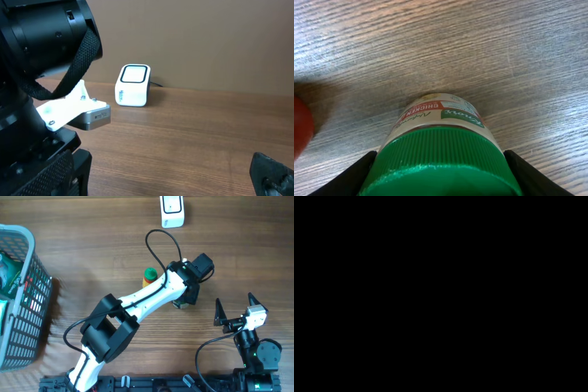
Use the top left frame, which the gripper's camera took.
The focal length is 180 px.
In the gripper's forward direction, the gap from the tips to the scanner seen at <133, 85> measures 39.6 cm.
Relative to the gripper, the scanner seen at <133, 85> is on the left.
